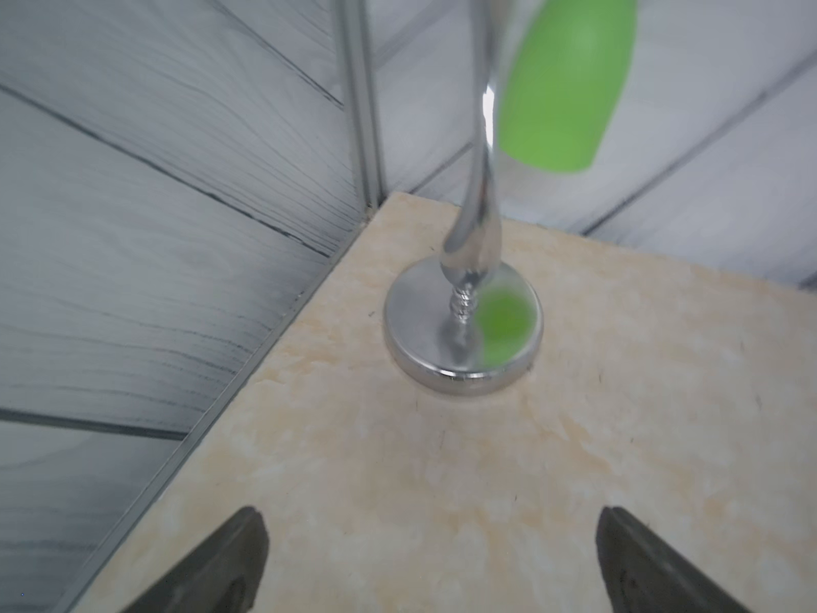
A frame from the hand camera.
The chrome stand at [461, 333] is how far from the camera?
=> Around 27.7 cm.
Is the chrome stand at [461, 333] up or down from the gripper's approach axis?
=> Down.
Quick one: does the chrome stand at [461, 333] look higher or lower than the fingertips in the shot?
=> Higher.
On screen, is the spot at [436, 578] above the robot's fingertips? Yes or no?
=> No.
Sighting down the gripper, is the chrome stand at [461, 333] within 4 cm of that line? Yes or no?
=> No.
